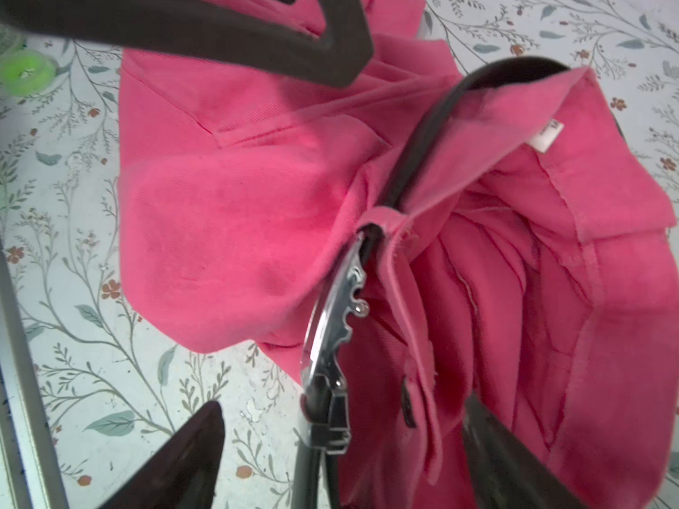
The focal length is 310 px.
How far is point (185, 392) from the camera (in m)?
0.221
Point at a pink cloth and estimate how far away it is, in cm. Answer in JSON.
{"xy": [521, 293], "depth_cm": 21.0}
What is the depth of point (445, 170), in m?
0.139
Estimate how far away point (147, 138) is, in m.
0.203
